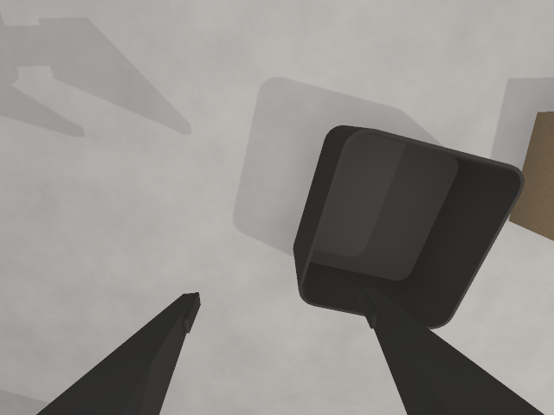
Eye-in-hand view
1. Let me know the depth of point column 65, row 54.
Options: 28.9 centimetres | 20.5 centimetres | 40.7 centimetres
20.5 centimetres
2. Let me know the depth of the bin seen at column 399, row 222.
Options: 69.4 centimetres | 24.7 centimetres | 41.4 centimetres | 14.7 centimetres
24.7 centimetres
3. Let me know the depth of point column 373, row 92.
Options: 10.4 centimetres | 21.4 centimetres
21.4 centimetres
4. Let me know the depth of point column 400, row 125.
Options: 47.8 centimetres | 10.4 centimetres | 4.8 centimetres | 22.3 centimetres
22.3 centimetres
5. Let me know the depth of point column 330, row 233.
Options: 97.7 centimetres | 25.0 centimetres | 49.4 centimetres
25.0 centimetres
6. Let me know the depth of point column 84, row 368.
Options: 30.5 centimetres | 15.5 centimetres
30.5 centimetres
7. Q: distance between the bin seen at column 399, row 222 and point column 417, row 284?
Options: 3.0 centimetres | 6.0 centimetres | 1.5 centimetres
6.0 centimetres
